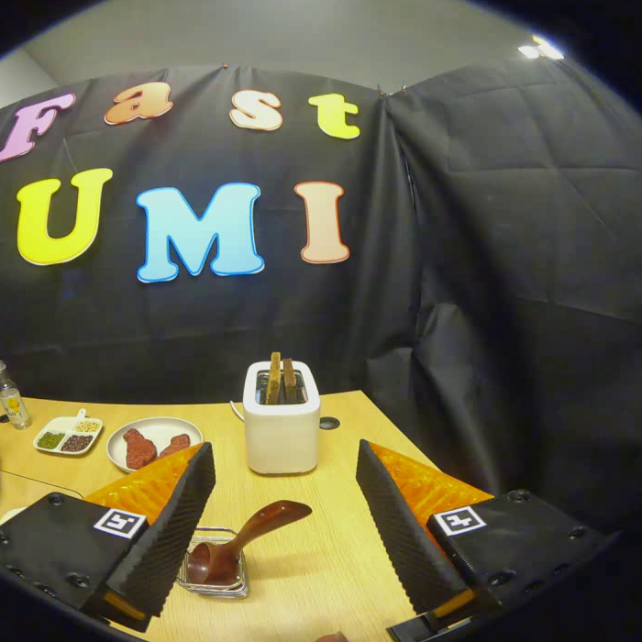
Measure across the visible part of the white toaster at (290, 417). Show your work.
Real size ≈ 11.3 cm
Opposite edges: (244, 417), (319, 417)
Size in the image = 319 − 244 = 75 px
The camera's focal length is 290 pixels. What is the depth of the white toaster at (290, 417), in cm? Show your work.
Distance = focal length × real size / size in the image = 290 × 11.3 / 75 = 43.7 cm
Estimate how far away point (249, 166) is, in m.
0.786
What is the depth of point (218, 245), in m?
0.801
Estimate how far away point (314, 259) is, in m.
0.889
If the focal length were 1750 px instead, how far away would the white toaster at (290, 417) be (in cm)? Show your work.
Distance = focal length × real size / size in the image = 1750 × 11.3 / 75 = 263.7 cm
